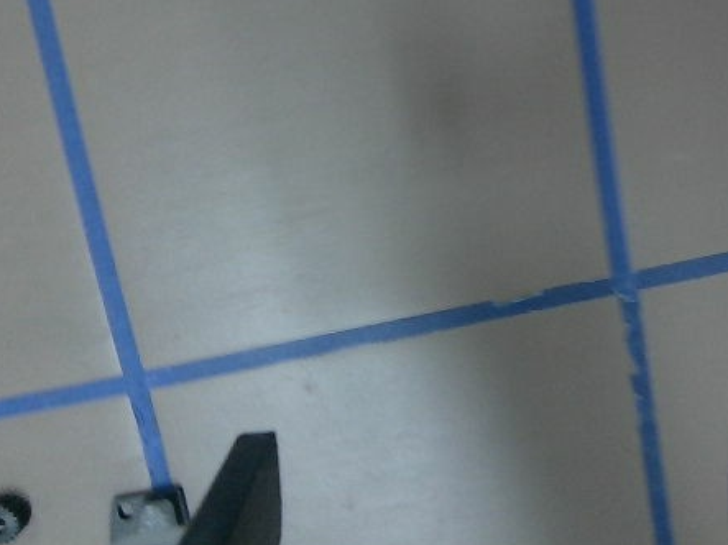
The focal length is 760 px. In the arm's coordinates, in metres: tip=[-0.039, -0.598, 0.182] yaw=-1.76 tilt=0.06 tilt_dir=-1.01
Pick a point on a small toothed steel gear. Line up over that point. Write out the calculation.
Small toothed steel gear: at (4, 519)
Going straight down, the gripper lands at: (452, 262)
Offset right in the image ~ -0.219 m
Offset up in the image ~ -0.120 m
Image right, in the arm's axes = (cos(yaw), sin(yaw)) = (cos(-1.76), sin(-1.76)) = (-0.188, -0.982)
Image up, in the arm's axes = (-sin(yaw), cos(yaw)) = (0.982, -0.188)
Move = offset right * image right + offset up * image up = -0.219 * (-0.188, -0.982) + (-0.120) * (0.982, -0.188) = (-0.077, 0.238) m
Target = tip + move = (-0.039, -0.598) + (-0.077, 0.238) = (-0.116, -0.360) m
Distance to move = sqrt((-0.077)**2 + 0.238**2) = 0.250 m
Lined up before moving (within 0.02 m)? 0.250 >= 0.02, so no
